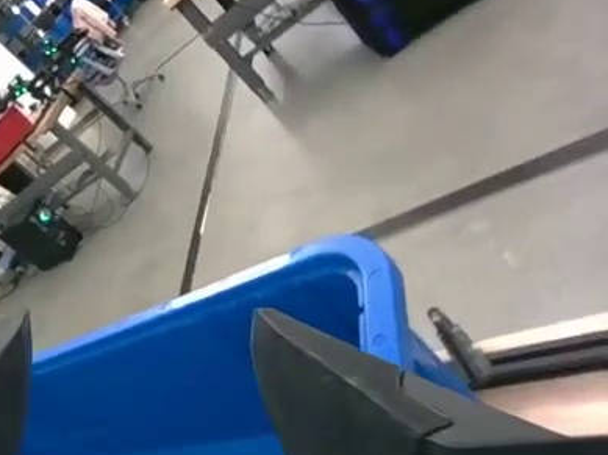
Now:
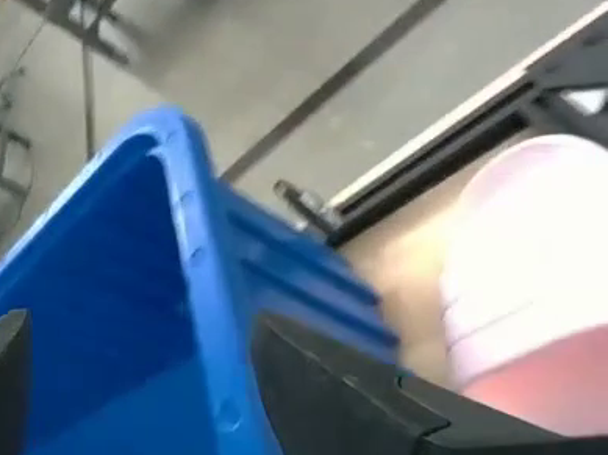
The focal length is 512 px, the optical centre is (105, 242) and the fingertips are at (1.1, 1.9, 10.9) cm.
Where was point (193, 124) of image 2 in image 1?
[397, 268]
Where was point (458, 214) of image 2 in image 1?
out of view
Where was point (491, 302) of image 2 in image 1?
out of view
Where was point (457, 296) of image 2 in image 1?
out of view
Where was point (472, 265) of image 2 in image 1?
out of view
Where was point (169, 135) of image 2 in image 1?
[373, 271]
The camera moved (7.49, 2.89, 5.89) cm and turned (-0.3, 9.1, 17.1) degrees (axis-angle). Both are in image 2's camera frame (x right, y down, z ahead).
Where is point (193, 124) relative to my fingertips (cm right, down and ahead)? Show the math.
Same point in image 1: (397, 268)
Lens distortion: small
Corrected for the turn = (397, 268) rotated by (0.3, -9.1, -17.1) degrees = (293, 194)
Shift in x = 293 − 193 = 100 px
Pixels from centre = 293 − 105 = 188 px
Depth = (focal length × move right − pixels from centre × move ahead) / shift = (512 × 7.49 − 188 × 5.89) / 100 = (3834.88 − 1107.32) / 100 = 2727.56 / 100 = 27.3 cm
Right of the camera = (x − centre x) × depth / focal length = (193 − 105) × 27.3 / 512 = 4.7 cm
Down from the camera = (y − centre y) × depth / focal length = (124 − 242) × 27.3 / 512 = -6.3 cm
Offset = (right, down, depth) − fingertips = (4.7, -6.3, 27.3) − (1.1, 1.9, 10.9) = (3.6, -8.2, 16.4) cm
Between the fingers? no
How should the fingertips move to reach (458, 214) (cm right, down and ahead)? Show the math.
Same point in image 1: out of view, so can't triangulate
Depth by eye ≈ 29.0 cm
Right of the camera ≈ 20.3 cm
Down from the camera ≈ -1.6 cm
Offset = (right, down, depth) − fingertips = (20.3, -1.6, 29.0) − (1.1, 1.9, 10.9) = (19.2, -3.5, 18.1) cm
Between the fingers? no
